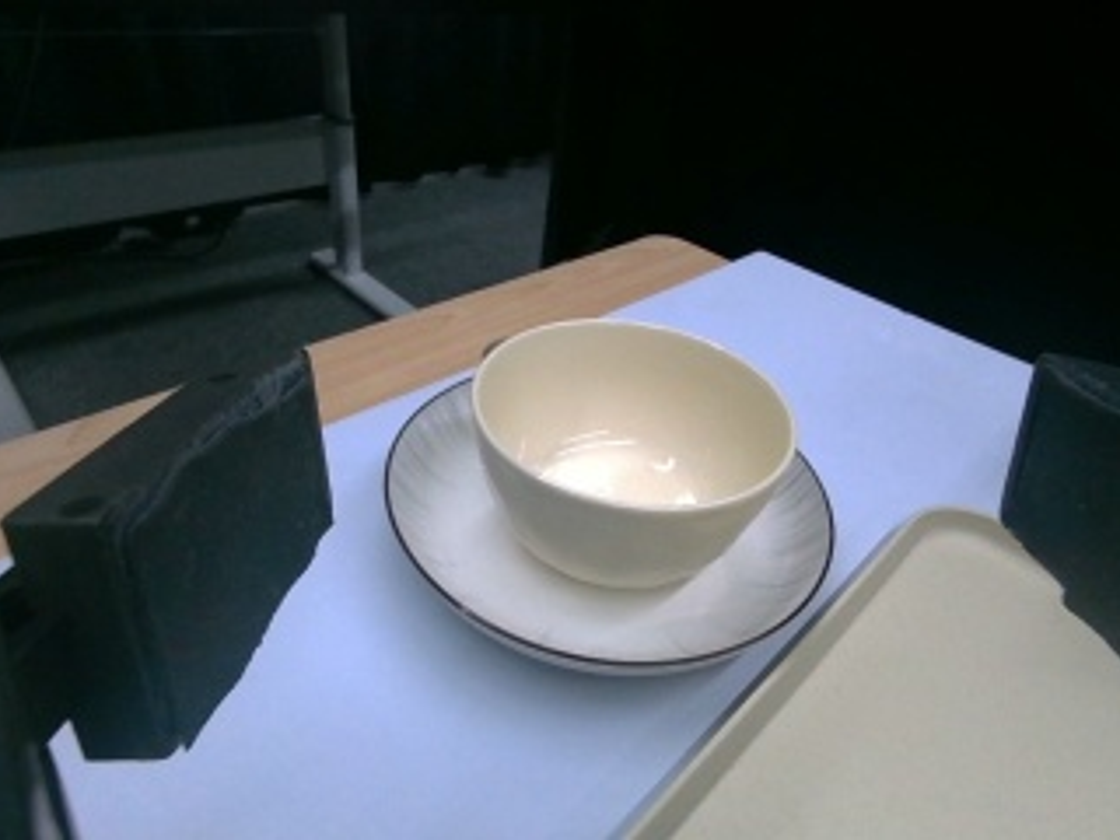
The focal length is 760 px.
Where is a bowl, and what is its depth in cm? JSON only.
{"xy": [635, 428], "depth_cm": 35.0}
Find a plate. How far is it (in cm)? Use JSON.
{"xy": [680, 624], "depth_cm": 28.5}
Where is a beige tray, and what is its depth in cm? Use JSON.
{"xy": [950, 719], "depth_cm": 27.1}
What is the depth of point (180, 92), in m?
1.72
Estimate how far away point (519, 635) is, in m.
0.26
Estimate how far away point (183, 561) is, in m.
0.07
